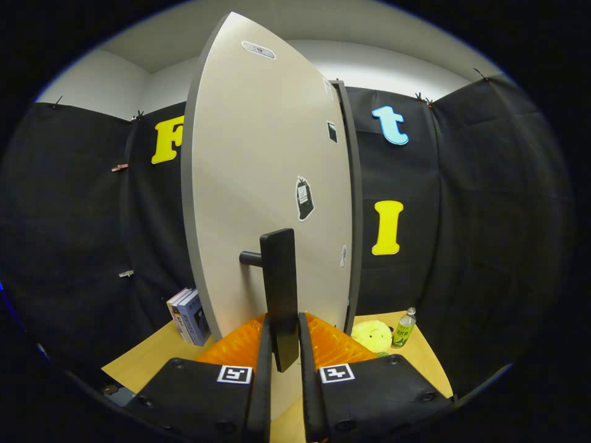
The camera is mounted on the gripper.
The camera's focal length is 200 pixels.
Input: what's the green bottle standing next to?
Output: It's next to the round yellow object that looks like a plush toy.
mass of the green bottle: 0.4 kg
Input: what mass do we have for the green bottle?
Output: The green bottle's mass is given as 0.4 kg.
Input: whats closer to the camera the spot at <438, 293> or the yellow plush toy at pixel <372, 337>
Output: the yellow plush toy at pixel <372, 337>
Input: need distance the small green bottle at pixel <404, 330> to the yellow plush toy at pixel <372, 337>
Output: 11.5 cm
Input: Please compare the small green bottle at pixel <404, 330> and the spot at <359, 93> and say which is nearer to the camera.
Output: the small green bottle at pixel <404, 330>
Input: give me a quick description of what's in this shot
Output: A fisheye view from a gripper at the black handle of a tall pale door-like panel, with black curtains and colorful letters behind it and books, a yellow round object and a green bottle on the surface below.
